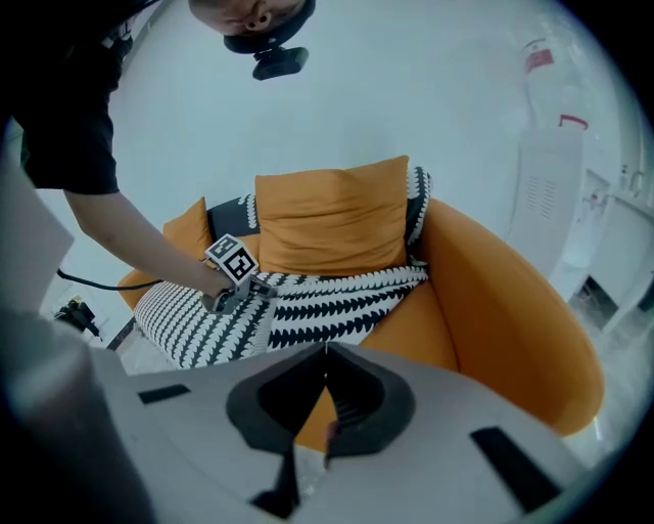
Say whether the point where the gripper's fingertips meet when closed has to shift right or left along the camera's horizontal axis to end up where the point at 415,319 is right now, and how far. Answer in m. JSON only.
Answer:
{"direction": "right", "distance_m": 0.186}

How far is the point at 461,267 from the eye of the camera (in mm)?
232

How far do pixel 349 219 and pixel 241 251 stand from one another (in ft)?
0.91

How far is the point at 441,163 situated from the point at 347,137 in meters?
0.36

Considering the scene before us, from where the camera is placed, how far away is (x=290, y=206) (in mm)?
448

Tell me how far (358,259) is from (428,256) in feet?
0.68

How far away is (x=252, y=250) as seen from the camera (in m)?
0.59

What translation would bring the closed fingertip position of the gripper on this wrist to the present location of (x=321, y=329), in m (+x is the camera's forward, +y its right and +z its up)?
(0.190, -0.010, -0.080)

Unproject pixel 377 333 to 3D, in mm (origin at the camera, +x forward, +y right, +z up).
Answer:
(274, 92, -134)

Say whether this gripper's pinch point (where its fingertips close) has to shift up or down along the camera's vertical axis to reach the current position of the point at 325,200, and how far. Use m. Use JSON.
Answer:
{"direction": "up", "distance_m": 0.230}

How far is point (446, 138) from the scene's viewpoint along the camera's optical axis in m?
0.38

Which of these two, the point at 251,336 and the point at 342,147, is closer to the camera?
the point at 251,336

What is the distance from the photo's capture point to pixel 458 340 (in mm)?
208

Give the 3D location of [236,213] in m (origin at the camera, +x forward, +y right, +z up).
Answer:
(0.680, -0.465, 0.249)

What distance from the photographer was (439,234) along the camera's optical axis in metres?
0.33

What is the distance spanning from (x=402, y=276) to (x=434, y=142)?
50.0 centimetres

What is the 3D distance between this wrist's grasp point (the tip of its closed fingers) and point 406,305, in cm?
28.2

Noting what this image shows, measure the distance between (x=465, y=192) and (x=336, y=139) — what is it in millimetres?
539

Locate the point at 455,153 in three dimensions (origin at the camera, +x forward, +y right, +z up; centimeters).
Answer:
(39.4, 45.6, 40.1)

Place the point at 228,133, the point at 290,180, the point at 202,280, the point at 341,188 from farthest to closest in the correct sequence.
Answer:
1. the point at 228,133
2. the point at 290,180
3. the point at 341,188
4. the point at 202,280

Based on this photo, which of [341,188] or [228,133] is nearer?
[341,188]

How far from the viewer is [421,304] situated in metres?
0.32

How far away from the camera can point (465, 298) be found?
21.0 centimetres

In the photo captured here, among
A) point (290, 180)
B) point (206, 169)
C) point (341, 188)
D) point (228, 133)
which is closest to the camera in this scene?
point (341, 188)

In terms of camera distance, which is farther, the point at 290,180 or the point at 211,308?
the point at 290,180

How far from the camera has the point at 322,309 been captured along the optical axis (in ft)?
1.12

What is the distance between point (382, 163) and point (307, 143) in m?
0.32
